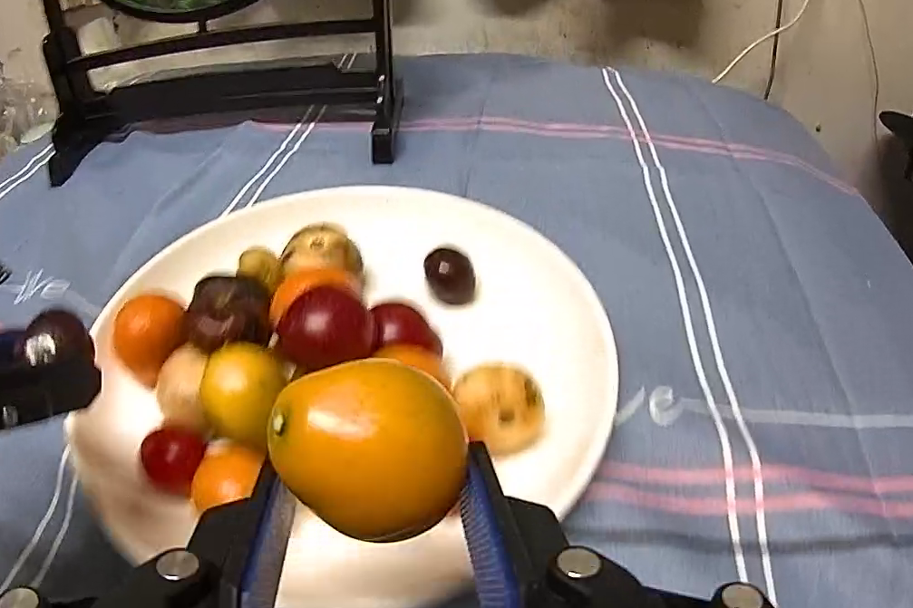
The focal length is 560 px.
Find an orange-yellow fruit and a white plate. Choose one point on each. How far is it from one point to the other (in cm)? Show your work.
Orange-yellow fruit: pixel (365, 447), depth ≈ 9.5 cm
White plate: pixel (569, 288), depth ≈ 26.4 cm
Gap in the image plane ≈ 10.2 cm
Depth gap = 26.4 - 9.5 = 16.9 cm
Total distance = sqrt(gap in the image plane^2 + depth gap^2) = sqrt(10.2^2 + 16.9^2) = 19.7 cm
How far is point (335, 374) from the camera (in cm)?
10.6
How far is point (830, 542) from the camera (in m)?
0.164
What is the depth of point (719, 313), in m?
0.270
